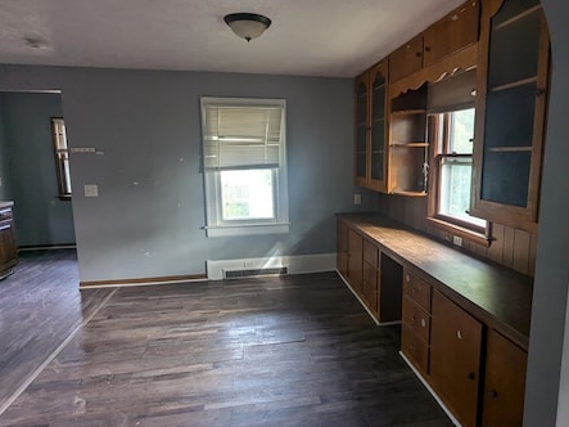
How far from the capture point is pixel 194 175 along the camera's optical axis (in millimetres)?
4427

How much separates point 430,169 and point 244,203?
2.37 m

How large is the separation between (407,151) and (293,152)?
159 centimetres

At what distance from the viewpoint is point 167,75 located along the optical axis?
4.24 meters

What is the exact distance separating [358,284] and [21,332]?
303cm

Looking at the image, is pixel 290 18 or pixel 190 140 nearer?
pixel 290 18

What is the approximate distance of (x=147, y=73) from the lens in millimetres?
4223

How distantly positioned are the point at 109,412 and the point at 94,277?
2.48 m

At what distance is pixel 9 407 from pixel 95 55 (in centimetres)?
290

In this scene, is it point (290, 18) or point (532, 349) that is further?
point (290, 18)

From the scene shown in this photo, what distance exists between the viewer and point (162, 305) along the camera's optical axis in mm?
3902

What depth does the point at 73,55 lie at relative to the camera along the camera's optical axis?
3703 mm

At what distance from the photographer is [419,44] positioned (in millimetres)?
2630

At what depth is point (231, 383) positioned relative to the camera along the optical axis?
2503mm

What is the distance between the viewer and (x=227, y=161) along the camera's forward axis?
440 cm

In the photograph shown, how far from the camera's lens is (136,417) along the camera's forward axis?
227cm

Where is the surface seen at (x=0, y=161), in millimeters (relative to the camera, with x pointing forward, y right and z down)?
(6107, -4185, -782)

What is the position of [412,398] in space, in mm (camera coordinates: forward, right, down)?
(2200, 801, 1142)

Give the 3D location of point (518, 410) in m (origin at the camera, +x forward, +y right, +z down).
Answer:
(1.42, 0.97, 0.82)

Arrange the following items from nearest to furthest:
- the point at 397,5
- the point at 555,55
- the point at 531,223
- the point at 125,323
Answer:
the point at 555,55, the point at 531,223, the point at 397,5, the point at 125,323

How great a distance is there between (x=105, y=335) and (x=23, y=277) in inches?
97.3

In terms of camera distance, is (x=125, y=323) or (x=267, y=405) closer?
(x=267, y=405)

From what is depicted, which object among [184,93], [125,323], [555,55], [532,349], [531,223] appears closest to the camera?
[555,55]
